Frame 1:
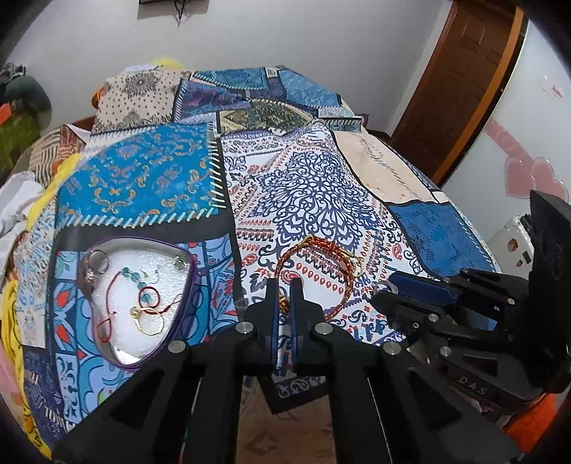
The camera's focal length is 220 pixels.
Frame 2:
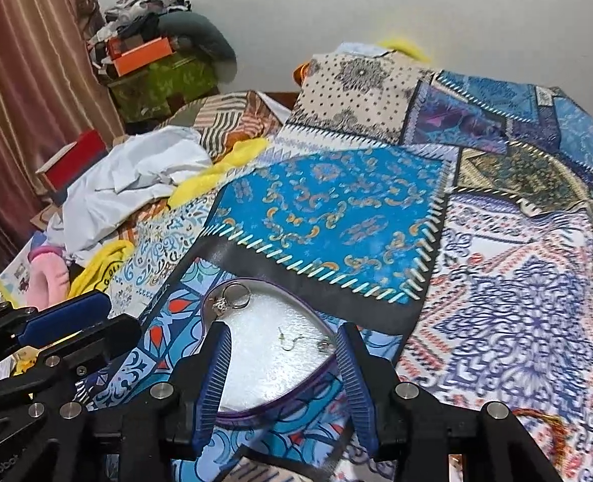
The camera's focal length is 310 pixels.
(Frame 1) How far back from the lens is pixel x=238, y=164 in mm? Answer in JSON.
{"estimate_mm": 266}

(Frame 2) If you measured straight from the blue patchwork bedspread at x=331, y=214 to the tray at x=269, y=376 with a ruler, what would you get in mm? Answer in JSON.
{"estimate_mm": 171}

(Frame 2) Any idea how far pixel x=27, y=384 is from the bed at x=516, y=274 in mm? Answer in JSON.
{"estimate_mm": 293}

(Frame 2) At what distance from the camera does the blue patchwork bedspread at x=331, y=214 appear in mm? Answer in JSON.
{"estimate_mm": 303}

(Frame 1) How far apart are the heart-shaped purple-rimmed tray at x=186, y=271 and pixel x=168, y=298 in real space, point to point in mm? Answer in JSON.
{"estimate_mm": 24}

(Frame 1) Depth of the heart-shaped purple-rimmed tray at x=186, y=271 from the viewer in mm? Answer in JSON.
{"estimate_mm": 147}

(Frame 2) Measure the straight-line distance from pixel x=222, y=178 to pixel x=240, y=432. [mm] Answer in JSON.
{"estimate_mm": 383}

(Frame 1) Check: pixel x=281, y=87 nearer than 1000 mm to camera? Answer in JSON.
{"estimate": true}

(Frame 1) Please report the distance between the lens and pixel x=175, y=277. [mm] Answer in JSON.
{"estimate_mm": 143}

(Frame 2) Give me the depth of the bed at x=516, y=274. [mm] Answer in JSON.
{"estimate_mm": 194}

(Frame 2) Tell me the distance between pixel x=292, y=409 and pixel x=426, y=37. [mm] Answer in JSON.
{"estimate_mm": 1453}

